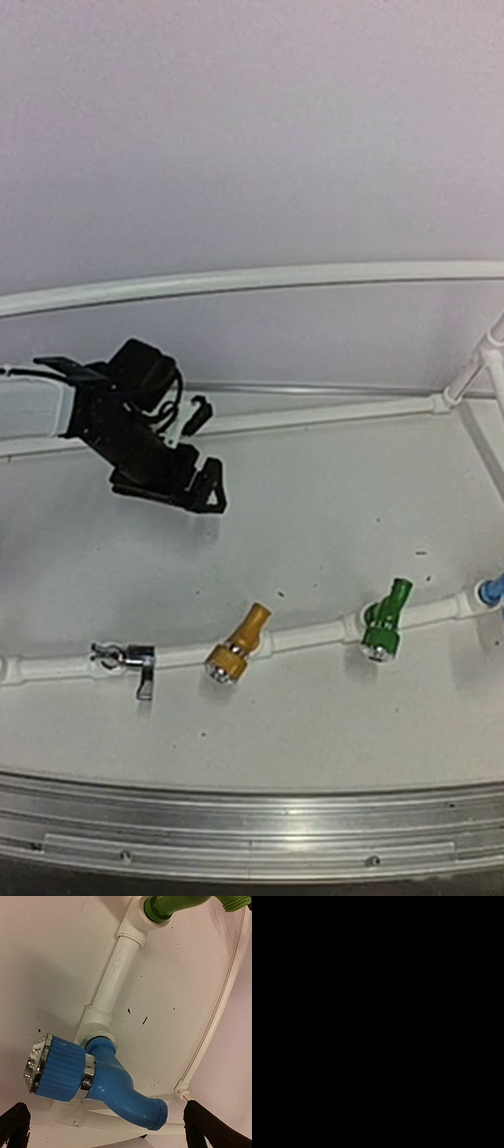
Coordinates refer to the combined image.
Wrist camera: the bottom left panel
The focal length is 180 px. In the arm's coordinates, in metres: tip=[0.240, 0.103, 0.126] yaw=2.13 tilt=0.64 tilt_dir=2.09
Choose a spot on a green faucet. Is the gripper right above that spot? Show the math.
Green faucet: at (174, 906)
Spot straight below the gripper: (102, 1103)
Error right in the image: about 0.097 m
Error up in the image: about 0.117 m
Image right, in the arm's axes = (cos(yaw), sin(yaw)) = (cos(2.13), sin(2.13)) = (-0.531, 0.848)
Image up, in the arm's axes = (-sin(yaw), cos(yaw)) = (-0.848, -0.531)
Move = error right * image right + error up * image up = 0.097 * (-0.531, 0.848) + 0.117 * (-0.848, -0.531) = (-0.151, 0.020) m
Target = tip + move = (0.240, 0.103) + (-0.151, 0.020) = (0.089, 0.123) m
Distance to move = sqrt((-0.151)^2 + 0.020^2) = 0.152 m
Lined up (within 0.02 m)? 0.152 >= 0.02, so no
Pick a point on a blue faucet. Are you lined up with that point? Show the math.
Blue faucet: at (95, 1080)
Spot straight below the gripper: (102, 1103)
Error right in the image: about 0.000 m
Error up in the image: about 0.014 m
Image right, in the arm's axes = (cos(yaw), sin(yaw)) = (cos(2.13), sin(2.13)) = (-0.531, 0.848)
Image up, in the arm's axes = (-sin(yaw), cos(yaw)) = (-0.848, -0.531)
Move = error right * image right + error up * image up = 0.000 * (-0.531, 0.848) + 0.014 * (-0.848, -0.531) = (-0.012, -0.007) m
Target = tip + move = (0.240, 0.103) + (-0.012, -0.007) = (0.228, 0.096) m
Distance to move = sqrt((-0.012)^2 + (-0.007)^2) = 0.014 m
Lined up (within 0.02 m)? 0.014 < 0.02, so yes
